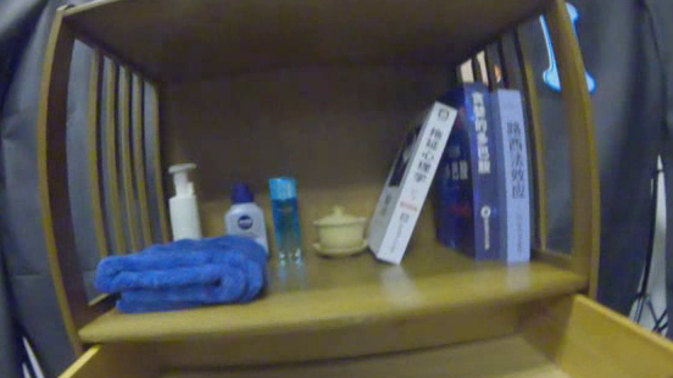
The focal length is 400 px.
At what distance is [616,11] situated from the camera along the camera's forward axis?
82.7cm

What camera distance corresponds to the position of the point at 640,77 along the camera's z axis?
0.826m

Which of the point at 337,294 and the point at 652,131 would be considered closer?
the point at 337,294

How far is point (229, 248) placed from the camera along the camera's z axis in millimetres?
434

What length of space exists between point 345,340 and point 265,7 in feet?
1.539

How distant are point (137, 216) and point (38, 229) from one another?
0.295 meters

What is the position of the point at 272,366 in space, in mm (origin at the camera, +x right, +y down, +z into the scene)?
(-81, 241, 432)

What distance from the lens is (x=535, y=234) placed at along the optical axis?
1.542 ft

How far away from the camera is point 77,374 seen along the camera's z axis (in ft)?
0.841

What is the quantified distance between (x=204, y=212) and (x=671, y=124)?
1245 millimetres

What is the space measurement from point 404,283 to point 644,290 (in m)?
1.083

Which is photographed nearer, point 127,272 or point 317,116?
point 127,272

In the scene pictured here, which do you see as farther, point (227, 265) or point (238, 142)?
point (238, 142)

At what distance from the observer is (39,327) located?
1.987 feet

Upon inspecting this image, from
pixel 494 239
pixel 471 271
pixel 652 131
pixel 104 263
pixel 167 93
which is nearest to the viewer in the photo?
pixel 104 263

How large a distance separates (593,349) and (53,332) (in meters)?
0.913

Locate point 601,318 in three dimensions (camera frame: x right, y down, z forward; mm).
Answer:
(256, 131, 303)

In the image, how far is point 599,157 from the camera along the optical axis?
80.6 centimetres

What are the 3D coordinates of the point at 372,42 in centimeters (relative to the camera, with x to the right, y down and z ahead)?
(5.0, -26.5, 58.2)

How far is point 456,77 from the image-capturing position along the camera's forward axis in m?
0.696

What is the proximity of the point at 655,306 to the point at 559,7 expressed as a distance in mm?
1179

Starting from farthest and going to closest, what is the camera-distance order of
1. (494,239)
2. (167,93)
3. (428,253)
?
(167,93) → (428,253) → (494,239)

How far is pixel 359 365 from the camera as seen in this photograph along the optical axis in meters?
0.423
